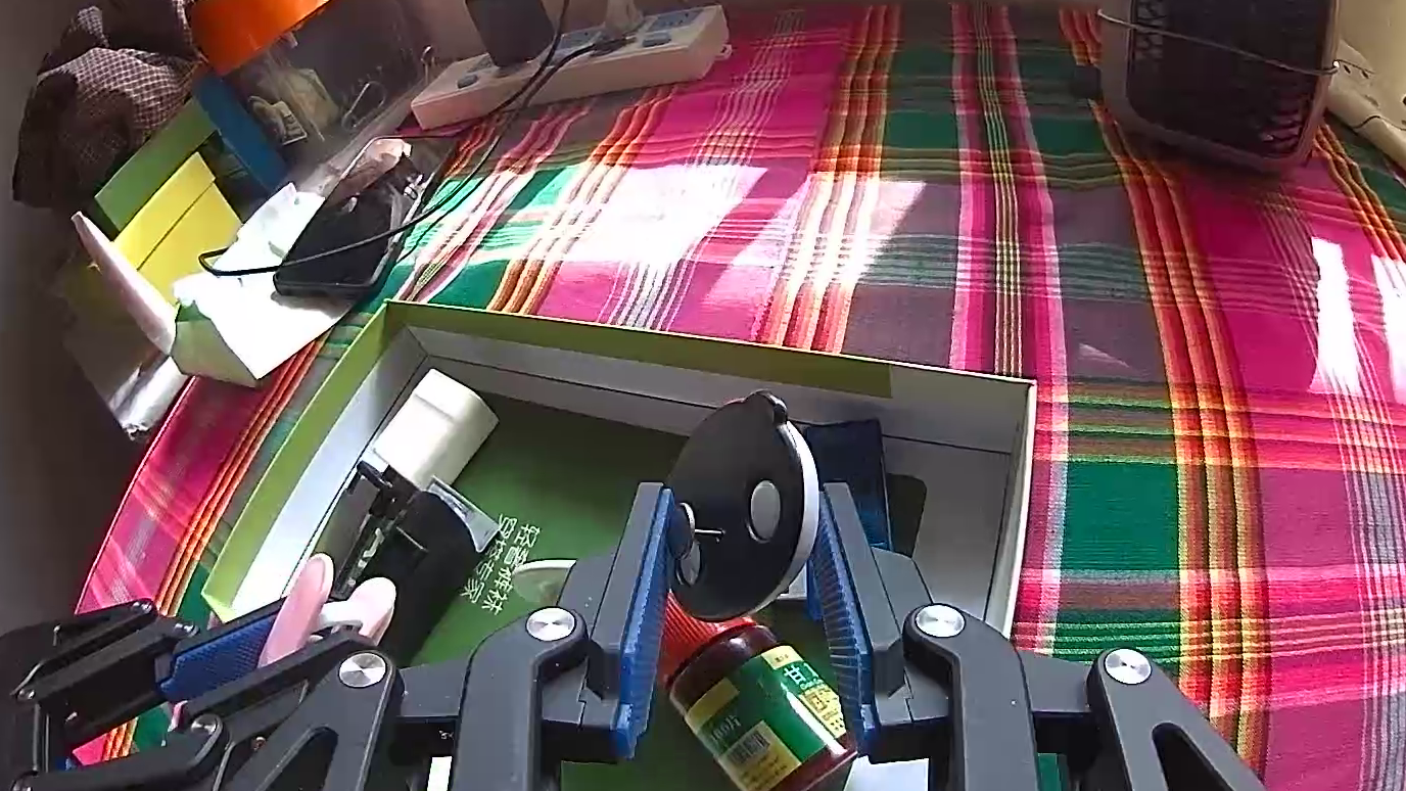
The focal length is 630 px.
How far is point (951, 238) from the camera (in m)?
0.23
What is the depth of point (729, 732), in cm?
11.1
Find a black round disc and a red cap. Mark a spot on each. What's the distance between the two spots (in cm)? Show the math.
Black round disc: pixel (748, 483), depth ≈ 11.1 cm
Red cap: pixel (686, 636), depth ≈ 12.9 cm
Offset in the image plane ≈ 4.2 cm
Depth offset = 12.9 − 11.1 = 1.8 cm
Straight-line distance = √(offset in the image plane² + depth offset²) = √(4.2² + 1.8²) = 4.6 cm
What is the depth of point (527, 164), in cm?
35.6
